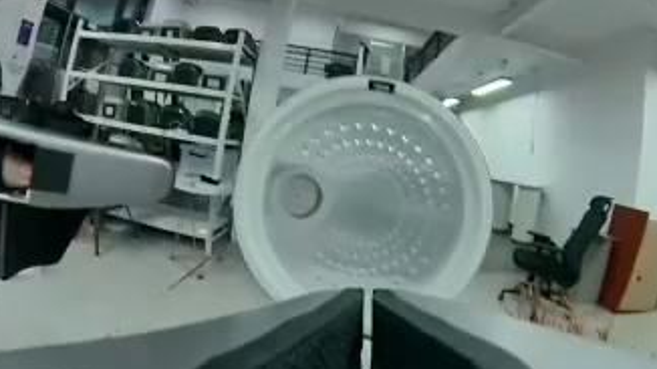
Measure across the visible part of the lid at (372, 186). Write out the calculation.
Real size: about 25.9 cm
Edge pixels: (236, 188), (488, 185)
Size in the image = sqrt((488 - 236)^2 + (188 - 185)^2) = 252 px
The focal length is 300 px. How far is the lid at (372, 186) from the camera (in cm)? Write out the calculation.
Depth = focal length * real size / size in the image = 300 * 25.9 / 252 = 30.8 cm
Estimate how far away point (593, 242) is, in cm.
238.2
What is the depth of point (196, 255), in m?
2.381
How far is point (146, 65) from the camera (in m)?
2.626
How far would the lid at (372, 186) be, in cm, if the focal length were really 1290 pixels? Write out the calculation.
Depth = focal length * real size / size in the image = 1290 * 25.9 / 252 = 132.6 cm
